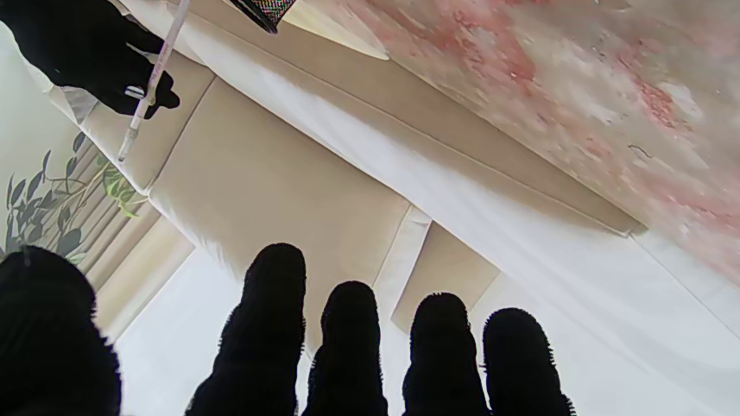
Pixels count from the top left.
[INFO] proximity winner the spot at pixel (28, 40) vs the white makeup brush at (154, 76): spot at pixel (28, 40)
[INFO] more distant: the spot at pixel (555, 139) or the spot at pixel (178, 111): spot at pixel (178, 111)
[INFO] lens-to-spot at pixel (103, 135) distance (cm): 71.5
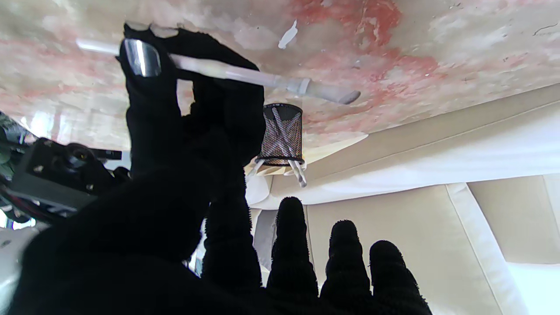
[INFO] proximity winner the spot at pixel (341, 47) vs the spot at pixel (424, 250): spot at pixel (341, 47)
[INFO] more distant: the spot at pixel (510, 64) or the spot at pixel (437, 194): spot at pixel (437, 194)
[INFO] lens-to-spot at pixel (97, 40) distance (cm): 25.3
